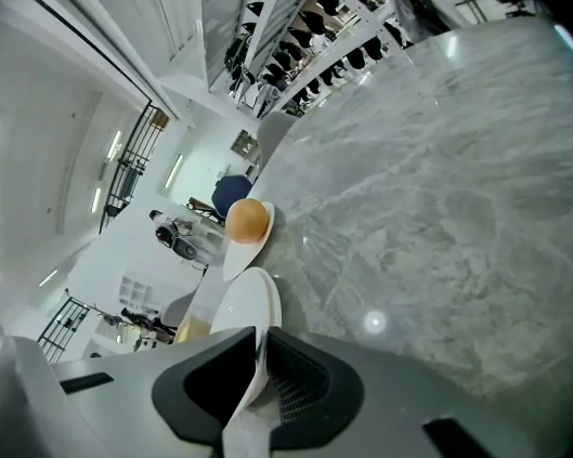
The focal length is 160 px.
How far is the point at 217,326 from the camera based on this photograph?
0.18 metres

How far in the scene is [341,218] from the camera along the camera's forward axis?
138 millimetres

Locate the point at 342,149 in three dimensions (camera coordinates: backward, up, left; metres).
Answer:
(-0.189, 0.095, -0.069)

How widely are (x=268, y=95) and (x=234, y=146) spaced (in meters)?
3.02

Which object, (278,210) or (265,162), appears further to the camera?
(265,162)

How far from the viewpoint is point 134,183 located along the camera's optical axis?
3.24m

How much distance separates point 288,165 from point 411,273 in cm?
29.8

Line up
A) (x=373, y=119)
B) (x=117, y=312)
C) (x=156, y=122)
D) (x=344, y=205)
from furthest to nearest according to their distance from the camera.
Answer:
(x=156, y=122) → (x=117, y=312) → (x=373, y=119) → (x=344, y=205)

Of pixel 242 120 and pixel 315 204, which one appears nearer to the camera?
pixel 315 204

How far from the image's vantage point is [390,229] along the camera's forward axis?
0.323 feet

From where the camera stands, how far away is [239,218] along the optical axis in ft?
0.70

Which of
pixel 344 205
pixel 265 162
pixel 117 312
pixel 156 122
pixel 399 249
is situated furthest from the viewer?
pixel 156 122

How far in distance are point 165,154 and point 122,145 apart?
1311mm

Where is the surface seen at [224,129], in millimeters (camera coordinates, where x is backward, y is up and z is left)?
(-4033, 2809, 1615)

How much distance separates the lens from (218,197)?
1.46 metres

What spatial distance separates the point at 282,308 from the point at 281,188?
0.683ft

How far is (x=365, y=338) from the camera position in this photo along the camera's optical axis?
0.244ft

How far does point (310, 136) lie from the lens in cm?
30.7

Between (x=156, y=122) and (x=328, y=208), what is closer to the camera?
(x=328, y=208)

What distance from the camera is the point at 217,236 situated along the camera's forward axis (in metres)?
2.84

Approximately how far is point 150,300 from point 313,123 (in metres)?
4.27

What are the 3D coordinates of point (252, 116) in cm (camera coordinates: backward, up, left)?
(-195.4, 150.7, 39.9)

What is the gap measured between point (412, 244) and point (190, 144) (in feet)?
16.83
